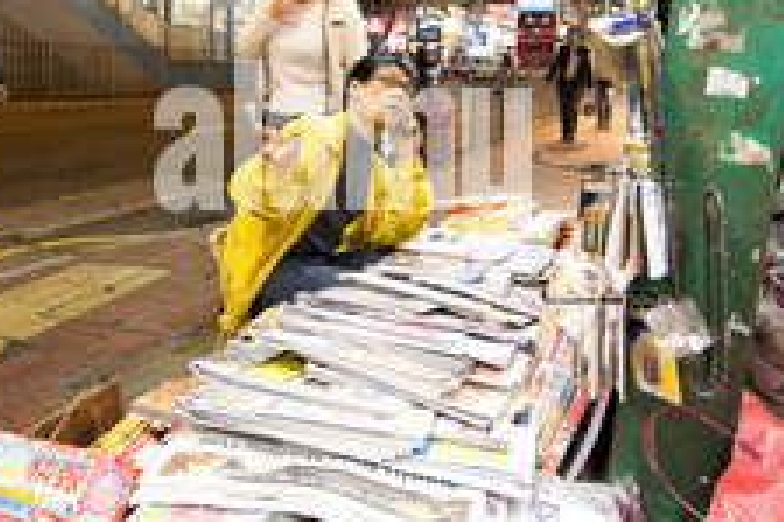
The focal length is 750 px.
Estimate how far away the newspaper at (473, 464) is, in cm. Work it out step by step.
Opposite edges: (392, 465), (536, 460)
Real size ≈ 25.7 cm
Size in the image = √((536 − 392)² + (465 − 460)²) = 144 px
Depth = focal length × real size / size in the image = 750 × 25.7 / 144 = 133.9 cm
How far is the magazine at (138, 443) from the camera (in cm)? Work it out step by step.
Opposite edges: (98, 438), (156, 462)
Real size ≈ 13.5 cm
Size in the image = √((156 − 98)² + (462 − 438)²) = 63 px
Depth = focal length × real size / size in the image = 750 × 13.5 / 63 = 160.7 cm
